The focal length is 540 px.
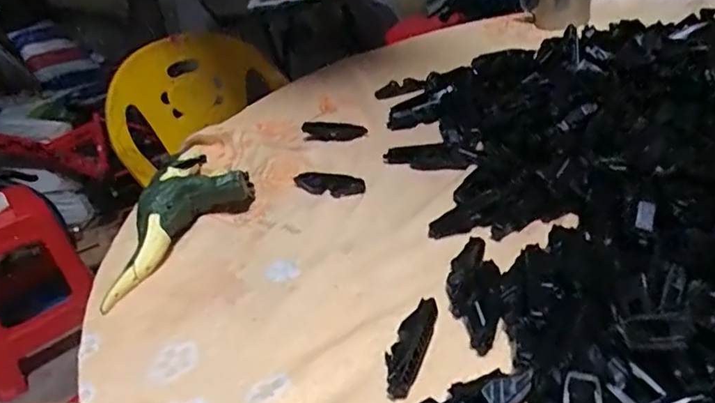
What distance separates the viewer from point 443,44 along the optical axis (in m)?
1.042

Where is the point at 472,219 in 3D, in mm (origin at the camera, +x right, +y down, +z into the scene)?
(100, 15, 472)

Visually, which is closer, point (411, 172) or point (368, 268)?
point (368, 268)

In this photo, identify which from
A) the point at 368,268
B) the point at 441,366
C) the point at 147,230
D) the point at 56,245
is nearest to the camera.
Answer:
the point at 441,366

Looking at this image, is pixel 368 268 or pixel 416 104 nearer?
pixel 368 268

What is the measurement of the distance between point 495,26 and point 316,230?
716 mm

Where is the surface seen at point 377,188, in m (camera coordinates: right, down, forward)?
(0.022, -0.014, 0.580)

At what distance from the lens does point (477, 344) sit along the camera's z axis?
0.364 m

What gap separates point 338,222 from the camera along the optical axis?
1.730 feet

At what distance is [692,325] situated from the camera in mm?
300

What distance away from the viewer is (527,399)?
0.303 meters

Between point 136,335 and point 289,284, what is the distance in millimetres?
125

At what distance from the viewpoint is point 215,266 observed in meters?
0.493

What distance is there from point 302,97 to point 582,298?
1.994 ft

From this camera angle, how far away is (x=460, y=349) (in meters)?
0.365

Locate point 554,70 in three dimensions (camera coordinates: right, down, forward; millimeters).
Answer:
(221, -147, 610)

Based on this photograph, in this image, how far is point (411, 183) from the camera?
572 millimetres

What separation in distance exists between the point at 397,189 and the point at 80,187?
1.722 meters

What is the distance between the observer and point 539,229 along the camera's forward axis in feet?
1.550

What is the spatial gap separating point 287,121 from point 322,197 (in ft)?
0.797

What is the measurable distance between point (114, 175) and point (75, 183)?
0.571 ft

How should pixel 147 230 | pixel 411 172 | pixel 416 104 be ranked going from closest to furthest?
pixel 147 230, pixel 411 172, pixel 416 104

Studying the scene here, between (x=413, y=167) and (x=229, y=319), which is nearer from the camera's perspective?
(x=229, y=319)
